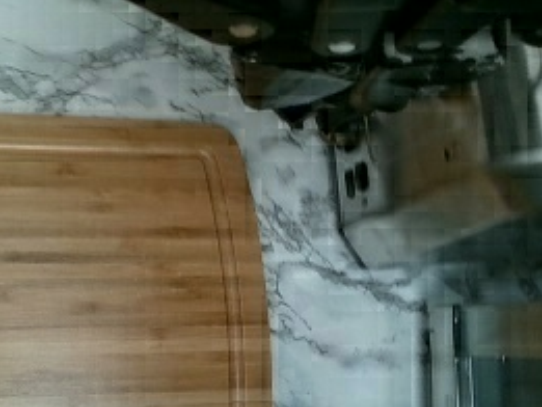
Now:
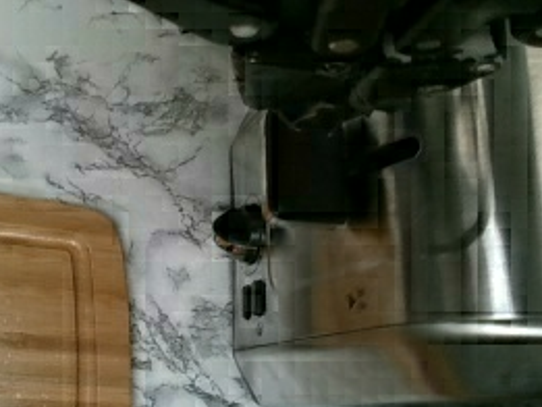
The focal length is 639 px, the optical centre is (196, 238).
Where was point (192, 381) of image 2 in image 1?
[306, 257]
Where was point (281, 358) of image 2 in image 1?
[386, 218]
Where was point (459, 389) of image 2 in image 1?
[536, 202]
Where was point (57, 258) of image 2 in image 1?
[192, 166]
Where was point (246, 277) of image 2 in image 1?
[346, 163]
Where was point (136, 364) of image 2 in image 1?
[262, 246]
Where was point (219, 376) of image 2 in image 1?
[327, 252]
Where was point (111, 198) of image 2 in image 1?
[223, 114]
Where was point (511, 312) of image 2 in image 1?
out of view
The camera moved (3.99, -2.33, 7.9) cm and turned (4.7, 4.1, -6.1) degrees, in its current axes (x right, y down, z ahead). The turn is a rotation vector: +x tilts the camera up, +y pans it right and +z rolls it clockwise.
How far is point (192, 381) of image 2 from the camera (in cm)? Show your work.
In image 1: (306, 257)
Lens distortion: small
Without the rotation = (306, 257) rotated by (-4.7, -4.1, 6.1) degrees = (255, 318)
Disparity in x = 255 − 192 = 63 px
Pixels from centre = 255 − 196 = 59 px
Depth = (focal length × move right − pixels from centre × move ahead) / disparity = (639 × 3.99 − 59 × 7.9) / 63 = (2549.61 − 466.1) / 63 = 2083.51 / 63 = 33.1 cm
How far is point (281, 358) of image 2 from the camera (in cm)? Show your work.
In image 1: (386, 218)
Lens distortion: small
Without the rotation = (386, 218) rotated by (-4.7, -4.1, 6.1) degrees = (336, 288)
Disparity in y = 288 − 358 = -70 px
Pixels from centre = 288 − 238 = 50 px
Depth = (focal length × move down − pixels from centre × move ahead) / disparity = (639 × (-2.33) − 50 × 7.9) / (-70) = (-1488.87 − 395) / (-70) = -1883.87 / (-70) = 26.9 cm
